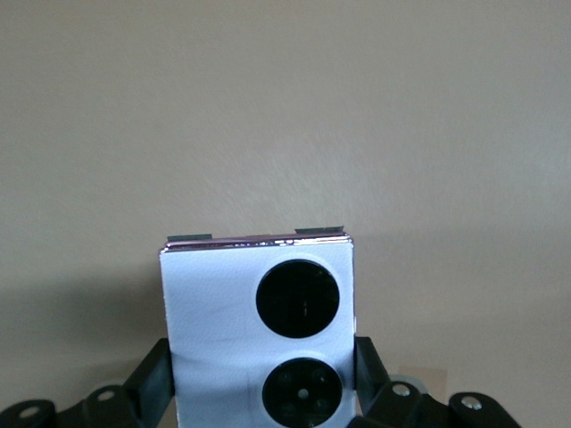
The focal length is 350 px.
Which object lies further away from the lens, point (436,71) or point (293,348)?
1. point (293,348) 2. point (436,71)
2
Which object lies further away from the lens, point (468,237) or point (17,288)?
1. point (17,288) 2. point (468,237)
2
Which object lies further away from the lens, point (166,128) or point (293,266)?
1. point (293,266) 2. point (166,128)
2
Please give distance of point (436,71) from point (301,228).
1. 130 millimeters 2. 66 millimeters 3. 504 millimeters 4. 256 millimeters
1
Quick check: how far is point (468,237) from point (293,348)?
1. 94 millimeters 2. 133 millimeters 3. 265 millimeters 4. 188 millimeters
2
